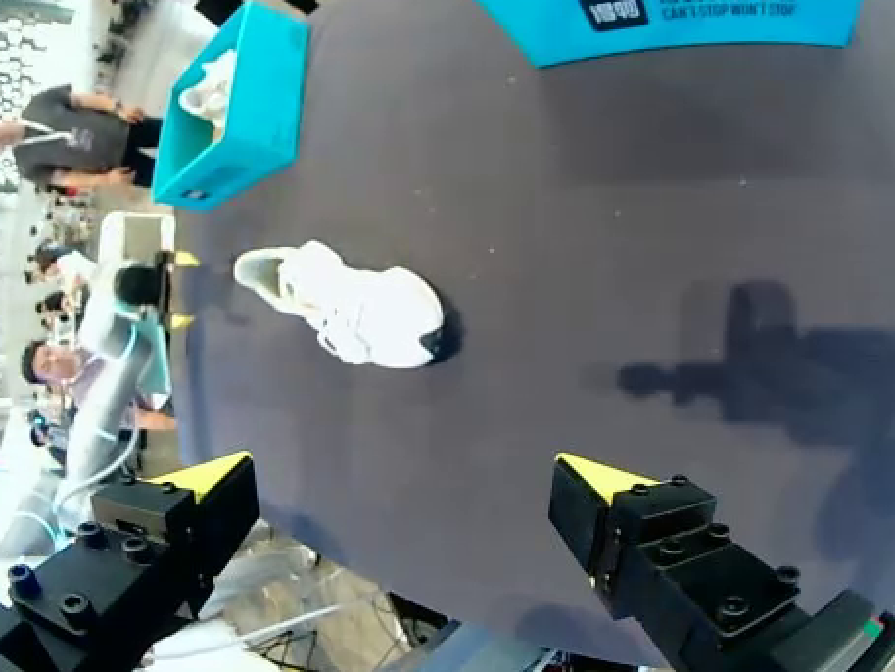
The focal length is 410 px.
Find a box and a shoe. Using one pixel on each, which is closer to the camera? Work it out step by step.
Box: pixel (202, 173), depth ≈ 63.5 cm
Shoe: pixel (375, 318), depth ≈ 40.6 cm
Compare the depths: 40.6 < 63.5
Closer: shoe
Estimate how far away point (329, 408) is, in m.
0.564
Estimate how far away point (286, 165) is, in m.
0.643
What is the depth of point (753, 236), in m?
0.249
